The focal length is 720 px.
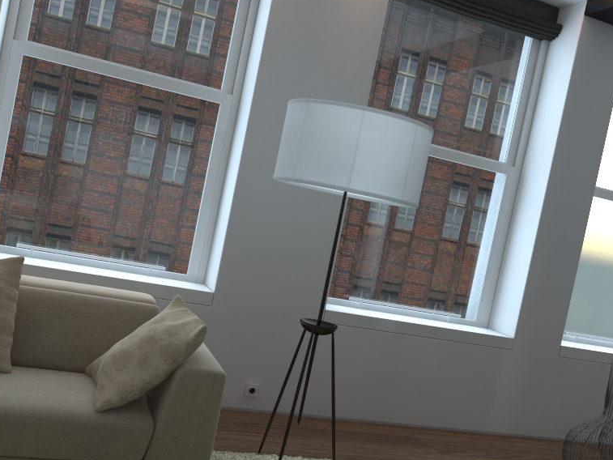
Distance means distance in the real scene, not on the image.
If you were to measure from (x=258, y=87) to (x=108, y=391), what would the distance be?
209 centimetres

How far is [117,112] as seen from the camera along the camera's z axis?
13.9ft

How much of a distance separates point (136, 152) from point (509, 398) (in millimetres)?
2944

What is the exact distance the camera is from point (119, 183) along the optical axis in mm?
4267

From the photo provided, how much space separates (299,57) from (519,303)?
2.22m

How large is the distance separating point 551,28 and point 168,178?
9.21 ft

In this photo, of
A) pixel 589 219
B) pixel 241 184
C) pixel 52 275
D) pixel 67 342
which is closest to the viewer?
pixel 67 342

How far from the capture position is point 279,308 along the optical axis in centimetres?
429

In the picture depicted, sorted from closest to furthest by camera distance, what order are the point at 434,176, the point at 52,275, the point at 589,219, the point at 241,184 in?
the point at 52,275 → the point at 241,184 → the point at 434,176 → the point at 589,219

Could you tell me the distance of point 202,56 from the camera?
4388 millimetres

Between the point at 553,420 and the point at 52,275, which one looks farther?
the point at 553,420

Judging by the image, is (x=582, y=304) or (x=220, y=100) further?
(x=582, y=304)

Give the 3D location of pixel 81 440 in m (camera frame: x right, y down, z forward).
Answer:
(-0.79, 0.75, 2.55)

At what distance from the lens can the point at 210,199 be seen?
4.43 m

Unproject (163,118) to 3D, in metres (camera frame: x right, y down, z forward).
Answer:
(-0.85, -0.66, 4.31)

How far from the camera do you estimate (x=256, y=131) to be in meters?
4.15

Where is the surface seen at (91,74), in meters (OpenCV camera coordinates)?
(-1.23, -0.89, 4.17)

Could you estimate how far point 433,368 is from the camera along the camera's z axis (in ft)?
15.3

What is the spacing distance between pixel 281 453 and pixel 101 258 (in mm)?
1689

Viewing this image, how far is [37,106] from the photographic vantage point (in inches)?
161

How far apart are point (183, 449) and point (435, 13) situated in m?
3.41

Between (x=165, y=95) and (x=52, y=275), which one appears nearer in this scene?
(x=52, y=275)

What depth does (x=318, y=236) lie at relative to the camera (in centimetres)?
433
